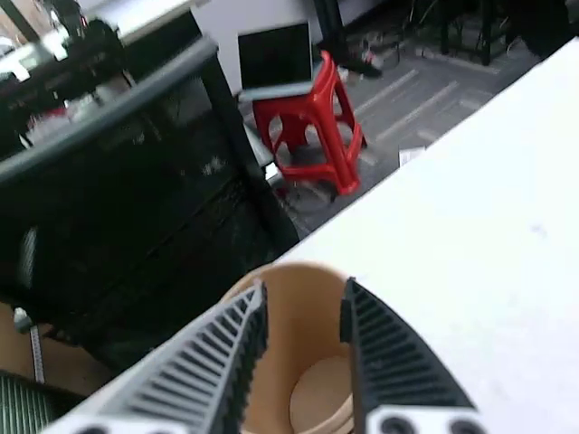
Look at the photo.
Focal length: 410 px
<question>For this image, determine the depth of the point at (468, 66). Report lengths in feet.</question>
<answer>about 6 ft</answer>
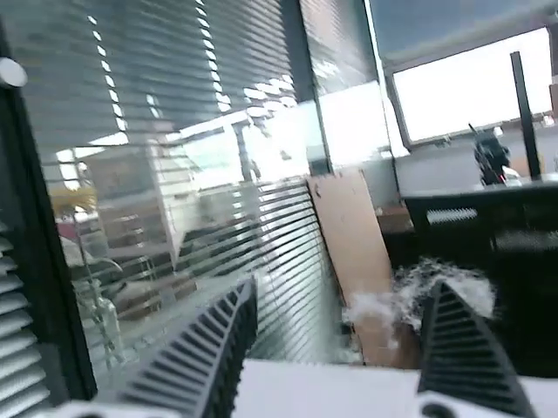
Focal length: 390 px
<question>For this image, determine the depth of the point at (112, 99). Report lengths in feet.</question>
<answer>about 2 ft</answer>
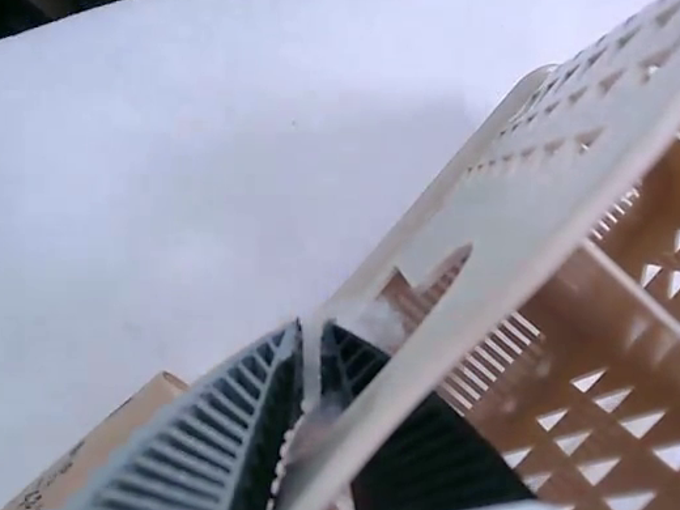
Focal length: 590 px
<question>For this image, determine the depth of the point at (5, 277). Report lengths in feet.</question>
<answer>about 1 ft</answer>
